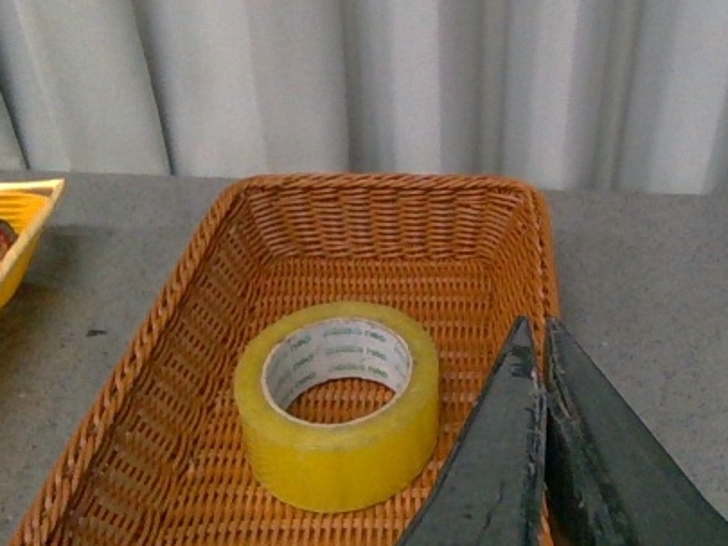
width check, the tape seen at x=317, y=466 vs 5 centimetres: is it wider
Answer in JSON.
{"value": true}

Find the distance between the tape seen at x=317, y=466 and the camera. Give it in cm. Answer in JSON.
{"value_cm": 34.8}

